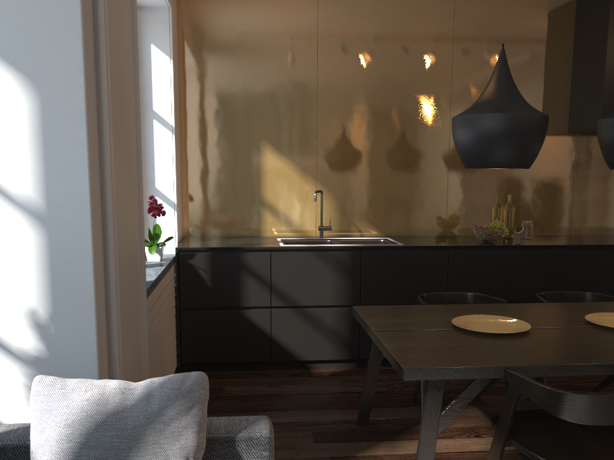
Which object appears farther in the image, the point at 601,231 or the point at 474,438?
the point at 601,231

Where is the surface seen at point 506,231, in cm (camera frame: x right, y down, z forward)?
(147, 1, 456)

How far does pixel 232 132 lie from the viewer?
15.8 feet

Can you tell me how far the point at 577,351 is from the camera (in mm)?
2457

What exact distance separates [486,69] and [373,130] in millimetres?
1024

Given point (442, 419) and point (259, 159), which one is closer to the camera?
point (442, 419)

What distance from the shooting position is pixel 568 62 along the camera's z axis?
5023 mm

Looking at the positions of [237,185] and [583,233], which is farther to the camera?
[583,233]

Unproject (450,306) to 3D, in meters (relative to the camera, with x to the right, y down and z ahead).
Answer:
(0.78, 0.41, 3.30)

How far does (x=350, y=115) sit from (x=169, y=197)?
157 cm

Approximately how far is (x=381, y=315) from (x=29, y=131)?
1.84 meters

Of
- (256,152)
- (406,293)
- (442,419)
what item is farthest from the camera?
(256,152)

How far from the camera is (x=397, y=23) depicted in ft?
15.9

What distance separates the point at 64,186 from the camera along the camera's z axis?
197 centimetres

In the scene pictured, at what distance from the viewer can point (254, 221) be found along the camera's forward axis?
4.88 m

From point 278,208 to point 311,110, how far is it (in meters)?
0.80

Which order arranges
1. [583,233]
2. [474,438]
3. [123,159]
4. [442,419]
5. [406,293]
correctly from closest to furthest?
[442,419] < [123,159] < [474,438] < [406,293] < [583,233]

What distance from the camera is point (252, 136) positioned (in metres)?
4.82

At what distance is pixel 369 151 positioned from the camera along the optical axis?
4928 millimetres

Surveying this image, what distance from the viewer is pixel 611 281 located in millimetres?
4483

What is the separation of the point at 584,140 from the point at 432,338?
10.6 feet

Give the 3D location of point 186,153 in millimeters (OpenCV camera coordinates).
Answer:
(-934, -591, 4784)

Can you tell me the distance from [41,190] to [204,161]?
2.86 metres
